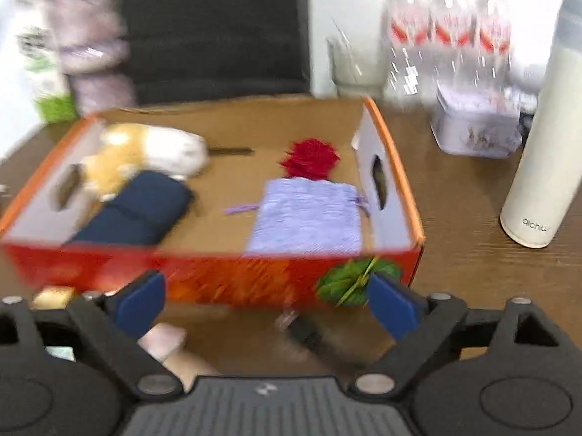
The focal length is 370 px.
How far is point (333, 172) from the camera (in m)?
0.387
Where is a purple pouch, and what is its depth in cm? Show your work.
Location: (304, 216)
Edge pixels: (257, 216), (359, 215)
Size in pixels = √((359 − 257)² + (216 − 215)²) = 102 px
True size ≈ 9.1 cm
Distance = focal length × true size / size in pixels = 370 × 9.1 / 102 = 33.0 cm
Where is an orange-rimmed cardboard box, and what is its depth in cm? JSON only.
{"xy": [202, 261], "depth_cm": 22.1}
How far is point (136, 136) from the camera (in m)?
0.378
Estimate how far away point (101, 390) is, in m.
0.051
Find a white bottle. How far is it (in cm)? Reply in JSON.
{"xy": [406, 14], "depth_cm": 43.5}
